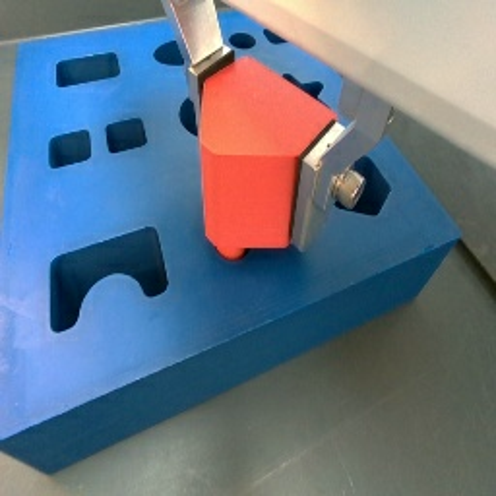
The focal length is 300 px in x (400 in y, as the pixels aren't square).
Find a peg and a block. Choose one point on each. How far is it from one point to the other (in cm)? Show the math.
Peg: at (258, 171), depth ≈ 11.2 cm
Block: at (233, 320), depth ≈ 13.2 cm
Offset across the image ≈ 4.6 cm
Depth offset = 13.2 - 11.2 = 2.0 cm
Straight-line distance = √(offset across the image² + depth offset²) = √(4.6² + 2.0²) = 5.0 cm
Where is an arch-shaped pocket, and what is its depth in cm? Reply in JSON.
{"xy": [107, 258], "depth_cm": 15.5}
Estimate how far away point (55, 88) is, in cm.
20.5
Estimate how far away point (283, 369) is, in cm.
17.5
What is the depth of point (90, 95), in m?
0.20
